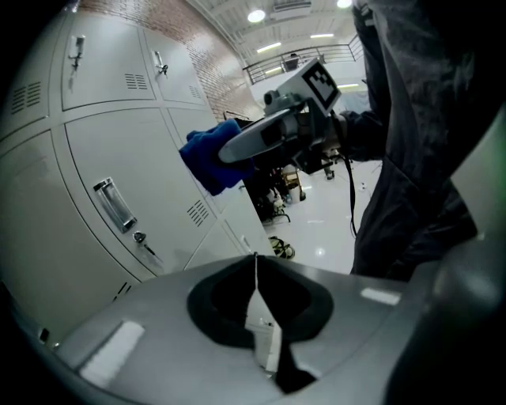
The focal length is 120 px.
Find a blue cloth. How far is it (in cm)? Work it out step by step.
Location: (215, 175)
Endpoints: (205, 131), (232, 186)
Apparent size = √((232 − 205)² + (186 − 131)²) = 61 px
True size ≈ 6.6 cm
Distance = focal length × true size ÷ apparent size = 120 × 6.6 ÷ 61 = 13.0 cm
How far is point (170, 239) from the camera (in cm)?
23.2
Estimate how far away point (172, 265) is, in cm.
22.4
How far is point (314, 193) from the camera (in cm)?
154.2
